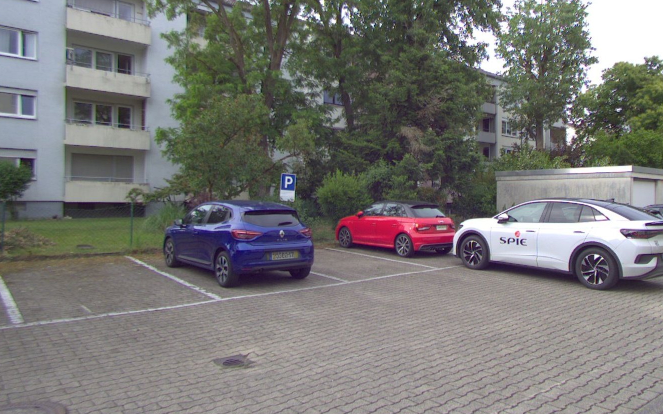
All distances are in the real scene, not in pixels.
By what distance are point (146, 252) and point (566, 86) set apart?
34431 millimetres

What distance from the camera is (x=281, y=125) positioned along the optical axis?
20.8 m

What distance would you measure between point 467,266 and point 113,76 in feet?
74.5

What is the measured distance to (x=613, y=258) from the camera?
8224 mm

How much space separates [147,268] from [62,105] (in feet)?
63.8

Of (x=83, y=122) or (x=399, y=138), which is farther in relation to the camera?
(x=83, y=122)

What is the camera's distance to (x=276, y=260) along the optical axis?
8.76 m

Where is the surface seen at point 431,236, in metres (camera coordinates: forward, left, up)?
(12.32, -2.54, -0.72)

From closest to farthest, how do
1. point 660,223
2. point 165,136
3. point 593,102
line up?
point 660,223 < point 165,136 < point 593,102

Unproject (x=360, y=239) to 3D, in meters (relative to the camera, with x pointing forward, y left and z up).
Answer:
(14.04, -0.85, -0.87)

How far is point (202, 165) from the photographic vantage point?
13401 millimetres

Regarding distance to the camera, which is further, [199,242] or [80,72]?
[80,72]

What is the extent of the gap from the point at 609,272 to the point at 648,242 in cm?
81

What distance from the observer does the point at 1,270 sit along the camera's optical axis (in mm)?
10141

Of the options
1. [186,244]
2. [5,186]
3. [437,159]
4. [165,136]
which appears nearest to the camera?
[186,244]

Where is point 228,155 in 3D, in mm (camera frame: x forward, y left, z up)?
(14019, 2814, 1365)

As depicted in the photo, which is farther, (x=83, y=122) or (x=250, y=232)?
(x=83, y=122)

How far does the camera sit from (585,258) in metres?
8.64

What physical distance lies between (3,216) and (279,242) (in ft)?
70.3

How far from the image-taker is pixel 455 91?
1811cm

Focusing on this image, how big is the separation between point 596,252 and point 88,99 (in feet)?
87.8

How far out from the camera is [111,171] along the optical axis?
93.1 feet

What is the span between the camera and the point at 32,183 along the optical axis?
2537 centimetres
